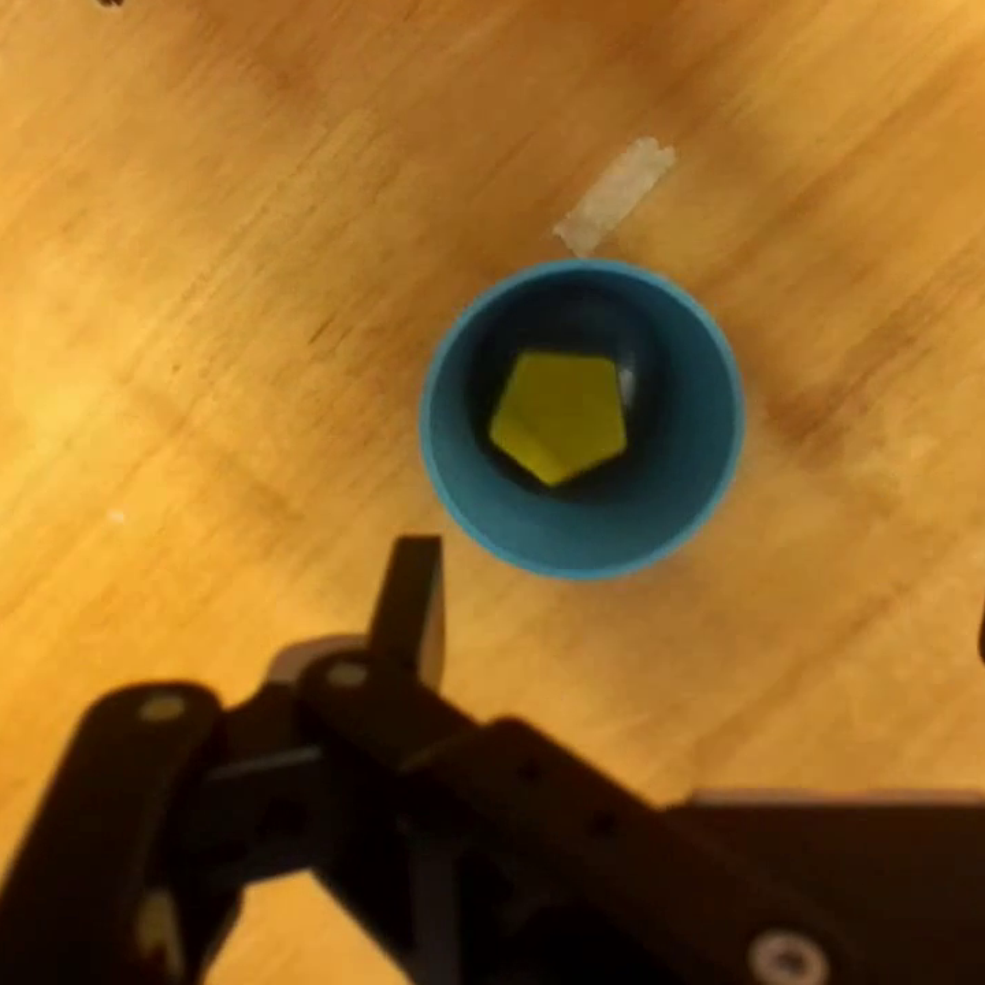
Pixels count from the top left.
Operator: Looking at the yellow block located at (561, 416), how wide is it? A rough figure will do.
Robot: 0.04 m
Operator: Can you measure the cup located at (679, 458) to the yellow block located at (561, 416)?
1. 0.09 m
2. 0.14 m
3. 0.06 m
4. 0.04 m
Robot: 4.
